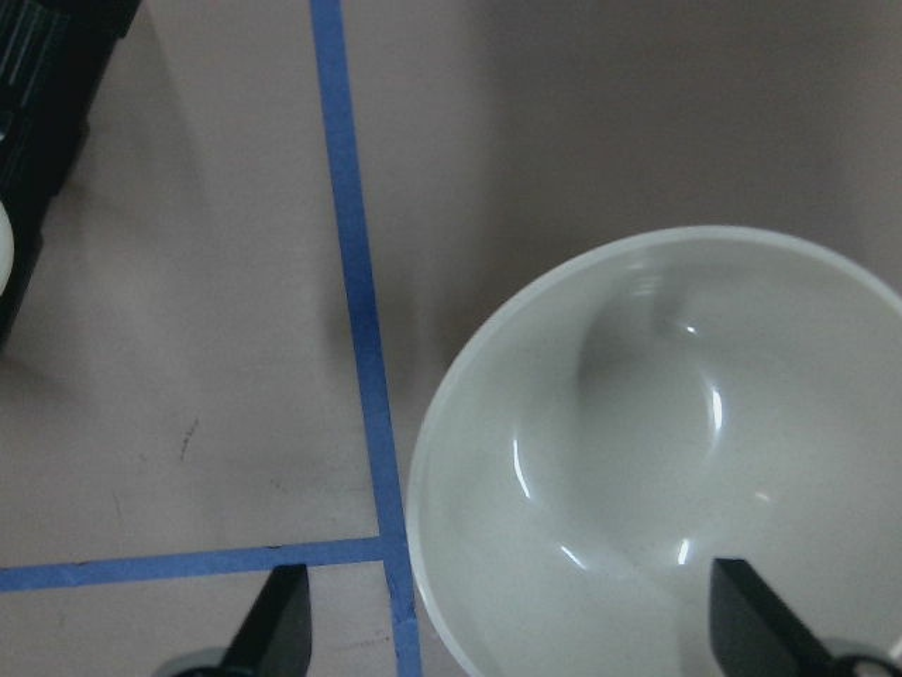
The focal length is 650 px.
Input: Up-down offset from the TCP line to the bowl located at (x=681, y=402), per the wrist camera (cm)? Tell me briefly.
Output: About 2.6 centimetres up.
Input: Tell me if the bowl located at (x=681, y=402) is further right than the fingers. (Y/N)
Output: Y.
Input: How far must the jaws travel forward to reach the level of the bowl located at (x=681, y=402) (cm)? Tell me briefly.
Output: Around 8.0 centimetres to go.
